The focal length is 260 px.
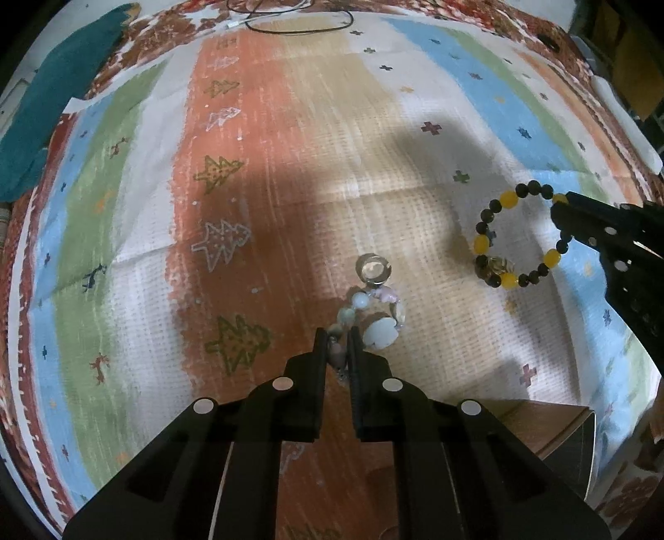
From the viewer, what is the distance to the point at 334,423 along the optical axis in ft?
0.432

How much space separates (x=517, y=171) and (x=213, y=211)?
26.8 cm

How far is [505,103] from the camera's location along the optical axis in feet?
0.731

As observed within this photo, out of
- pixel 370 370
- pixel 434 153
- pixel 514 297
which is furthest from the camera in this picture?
pixel 434 153

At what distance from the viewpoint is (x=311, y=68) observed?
21.6 centimetres

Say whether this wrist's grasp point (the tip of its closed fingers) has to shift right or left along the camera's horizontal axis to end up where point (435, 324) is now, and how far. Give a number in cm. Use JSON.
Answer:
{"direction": "right", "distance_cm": 6.3}

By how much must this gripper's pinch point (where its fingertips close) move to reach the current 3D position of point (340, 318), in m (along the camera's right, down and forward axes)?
(0.003, -0.009, 0.014)

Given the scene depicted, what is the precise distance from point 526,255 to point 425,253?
0.095 metres

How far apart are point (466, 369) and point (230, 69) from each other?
38.3cm

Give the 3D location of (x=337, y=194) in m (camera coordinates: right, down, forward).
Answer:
(0.001, -0.055, 0.172)

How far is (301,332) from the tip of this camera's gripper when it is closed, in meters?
0.026

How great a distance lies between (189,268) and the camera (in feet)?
0.498

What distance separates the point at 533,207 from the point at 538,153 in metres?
0.097

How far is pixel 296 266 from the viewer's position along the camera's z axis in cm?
15.8

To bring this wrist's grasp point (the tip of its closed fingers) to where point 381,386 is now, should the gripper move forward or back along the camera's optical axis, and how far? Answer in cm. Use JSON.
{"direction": "back", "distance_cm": 5.4}

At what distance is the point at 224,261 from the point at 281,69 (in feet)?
0.758

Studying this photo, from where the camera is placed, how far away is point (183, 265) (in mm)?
152

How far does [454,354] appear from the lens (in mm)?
147

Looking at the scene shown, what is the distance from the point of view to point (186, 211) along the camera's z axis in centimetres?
16.3

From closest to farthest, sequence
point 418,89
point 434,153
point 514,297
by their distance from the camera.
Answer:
point 514,297 → point 434,153 → point 418,89

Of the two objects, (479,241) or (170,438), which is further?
(479,241)

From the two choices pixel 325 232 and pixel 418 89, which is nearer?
pixel 325 232

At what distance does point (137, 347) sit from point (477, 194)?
0.931 feet

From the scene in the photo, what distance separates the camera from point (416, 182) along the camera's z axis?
178 mm

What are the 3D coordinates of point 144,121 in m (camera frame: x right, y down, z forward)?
(-0.224, -0.177, 0.194)

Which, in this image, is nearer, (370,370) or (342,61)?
(370,370)

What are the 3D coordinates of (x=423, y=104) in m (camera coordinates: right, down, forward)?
(0.087, -0.169, 0.204)
